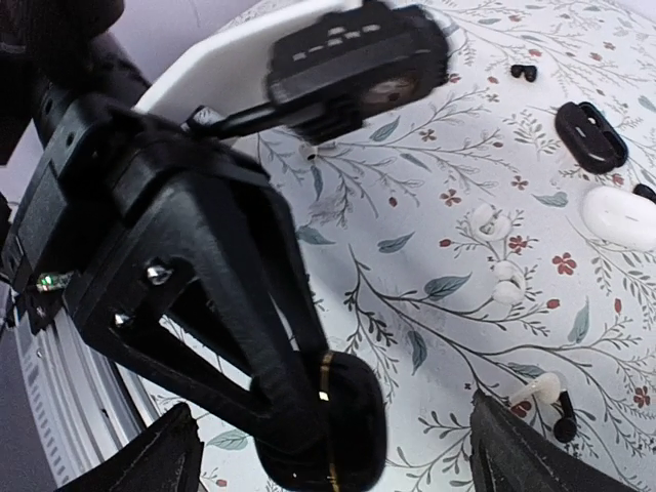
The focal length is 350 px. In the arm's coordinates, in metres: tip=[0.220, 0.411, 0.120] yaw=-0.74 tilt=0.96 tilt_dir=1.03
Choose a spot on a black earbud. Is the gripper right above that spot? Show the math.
Black earbud: pixel (566, 425)
Where the gripper would land: (334, 422)
Offset right in the image ≈ 0.105 m
Offset up in the image ≈ -0.022 m
Image right, in the arm's axes = (cos(yaw), sin(yaw)) = (cos(-0.74), sin(-0.74)) = (0.738, -0.674)
Image up, in the arm's axes = (-sin(yaw), cos(yaw)) = (0.674, 0.738)
Move = offset right × image right + offset up × image up = 0.105 × (0.738, -0.674) + (-0.022) × (0.674, 0.738) = (0.063, -0.087) m
New position = tip + move = (0.220, 0.411) + (0.063, -0.087) = (0.283, 0.324) m
Length of the move = √(0.063² + (-0.087)²) = 0.107 m
Lined up (within 0.02 m)? 0.107 ≥ 0.02, so no
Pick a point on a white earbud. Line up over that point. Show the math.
White earbud: pixel (545, 386)
Where the gripper would land: (334, 422)
Offset right in the image ≈ 0.094 m
Offset up in the image ≈ 0.004 m
Image right, in the arm's axes = (cos(yaw), sin(yaw)) = (cos(-0.74), sin(-0.74)) = (0.738, -0.674)
Image up, in the arm's axes = (-sin(yaw), cos(yaw)) = (0.674, 0.738)
Move = offset right × image right + offset up × image up = 0.094 × (0.738, -0.674) + 0.004 × (0.674, 0.738) = (0.072, -0.060) m
New position = tip + move = (0.220, 0.411) + (0.072, -0.060) = (0.292, 0.351) m
Length of the move = √(0.072² + (-0.060)²) = 0.094 m
Lined up before moving (within 0.02 m)? 0.094 ≥ 0.02, so no
